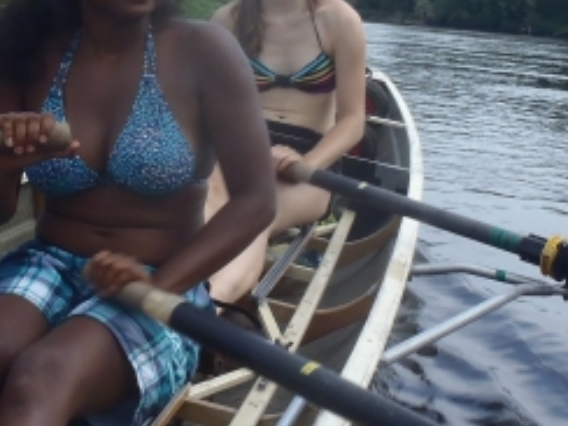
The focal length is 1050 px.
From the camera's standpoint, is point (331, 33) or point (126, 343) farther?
point (331, 33)

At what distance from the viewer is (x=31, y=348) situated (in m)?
2.44

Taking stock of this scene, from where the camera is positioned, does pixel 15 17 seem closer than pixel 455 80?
Yes

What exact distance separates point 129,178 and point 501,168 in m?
9.11

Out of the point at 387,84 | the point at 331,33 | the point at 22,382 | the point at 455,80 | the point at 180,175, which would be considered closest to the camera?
the point at 22,382

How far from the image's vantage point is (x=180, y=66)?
2858 mm

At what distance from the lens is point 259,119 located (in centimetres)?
289

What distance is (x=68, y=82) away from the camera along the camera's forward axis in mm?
2876

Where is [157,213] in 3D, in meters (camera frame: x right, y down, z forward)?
(-0.35, 0.00, 2.87)

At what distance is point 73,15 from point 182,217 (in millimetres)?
655

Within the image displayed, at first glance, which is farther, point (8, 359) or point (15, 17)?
point (15, 17)

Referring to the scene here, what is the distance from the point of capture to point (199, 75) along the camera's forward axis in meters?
2.86

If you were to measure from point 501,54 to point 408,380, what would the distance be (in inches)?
1278

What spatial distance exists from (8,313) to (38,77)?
720 millimetres

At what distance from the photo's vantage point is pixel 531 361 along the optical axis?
229 inches

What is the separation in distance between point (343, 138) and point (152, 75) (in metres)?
2.49

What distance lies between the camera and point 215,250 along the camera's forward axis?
2834mm

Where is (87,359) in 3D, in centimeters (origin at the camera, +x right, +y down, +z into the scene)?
(-46, 34, 247)

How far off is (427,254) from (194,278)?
530 cm

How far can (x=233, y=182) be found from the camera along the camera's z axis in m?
2.90

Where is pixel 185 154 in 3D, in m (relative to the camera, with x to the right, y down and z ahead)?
(-0.27, -0.16, 2.82)

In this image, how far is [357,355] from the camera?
11.2 ft

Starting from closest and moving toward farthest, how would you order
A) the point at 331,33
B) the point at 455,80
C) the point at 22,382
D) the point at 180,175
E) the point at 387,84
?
the point at 22,382 < the point at 180,175 < the point at 331,33 < the point at 387,84 < the point at 455,80
